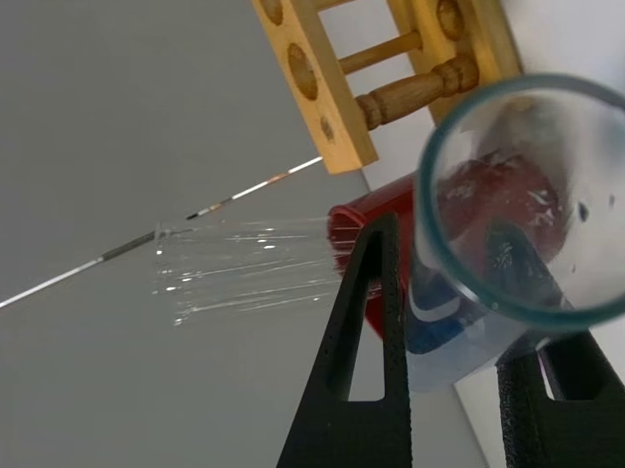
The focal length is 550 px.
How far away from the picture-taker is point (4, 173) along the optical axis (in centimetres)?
38.0

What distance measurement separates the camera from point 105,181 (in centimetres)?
39.6

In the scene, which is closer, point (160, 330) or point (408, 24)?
point (408, 24)

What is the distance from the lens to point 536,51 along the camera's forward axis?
219 millimetres

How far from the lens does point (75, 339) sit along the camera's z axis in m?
0.40

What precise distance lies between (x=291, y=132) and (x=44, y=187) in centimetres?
17.0

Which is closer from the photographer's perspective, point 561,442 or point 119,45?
point 561,442

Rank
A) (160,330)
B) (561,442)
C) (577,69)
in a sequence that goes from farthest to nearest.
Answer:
(160,330)
(577,69)
(561,442)

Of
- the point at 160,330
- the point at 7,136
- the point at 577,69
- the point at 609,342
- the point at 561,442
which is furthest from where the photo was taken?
the point at 160,330

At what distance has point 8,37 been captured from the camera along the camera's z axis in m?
0.38

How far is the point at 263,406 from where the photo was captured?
17.23 inches

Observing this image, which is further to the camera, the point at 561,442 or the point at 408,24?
the point at 408,24

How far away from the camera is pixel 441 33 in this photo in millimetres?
247

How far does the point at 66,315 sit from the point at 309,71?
0.869ft

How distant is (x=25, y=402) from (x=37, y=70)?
21.6 centimetres

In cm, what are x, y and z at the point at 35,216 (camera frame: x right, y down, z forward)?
(-17.6, -1.1, 38.6)

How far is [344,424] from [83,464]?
38.6 centimetres

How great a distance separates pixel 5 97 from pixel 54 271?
11.2 centimetres

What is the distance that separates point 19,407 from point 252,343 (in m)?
0.15

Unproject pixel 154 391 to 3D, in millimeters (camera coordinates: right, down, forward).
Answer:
(-111, 114, 414)

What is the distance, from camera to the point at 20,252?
38.5 cm

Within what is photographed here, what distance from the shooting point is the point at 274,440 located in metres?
0.44

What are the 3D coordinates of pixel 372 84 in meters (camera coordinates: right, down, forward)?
(0.041, -0.099, 0.364)
